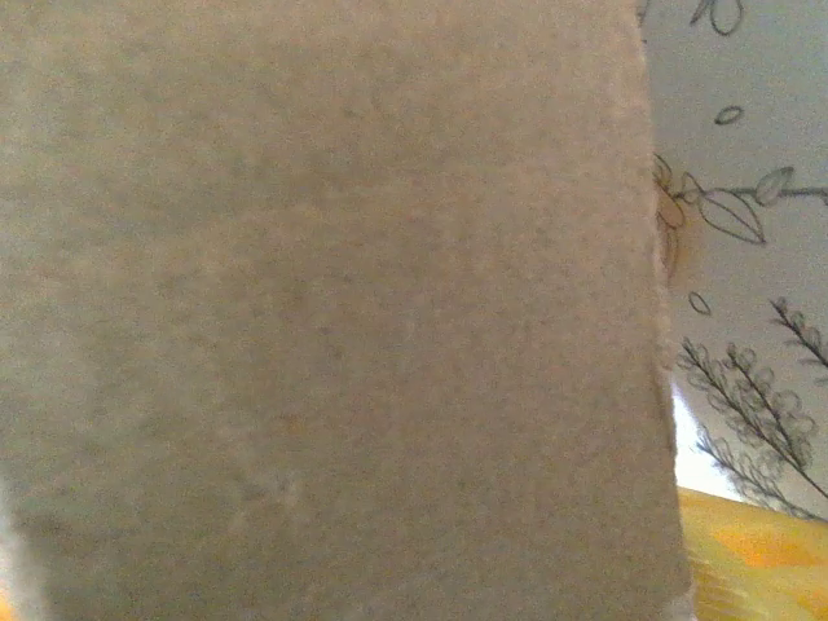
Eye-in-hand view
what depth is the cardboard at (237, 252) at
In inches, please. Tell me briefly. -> About 2.0 inches from the camera.
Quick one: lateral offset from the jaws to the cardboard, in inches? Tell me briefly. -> From here, 0.8 inches left.
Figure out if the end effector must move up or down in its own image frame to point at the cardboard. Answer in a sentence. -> It has to go up to point at the cardboard.
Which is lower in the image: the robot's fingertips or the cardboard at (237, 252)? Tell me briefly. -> In the image, the robot's fingertips appear lower than the cardboard at (237, 252).
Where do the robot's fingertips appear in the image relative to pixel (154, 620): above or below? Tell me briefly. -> The robot's fingertips appear above pixel (154, 620) in the image.
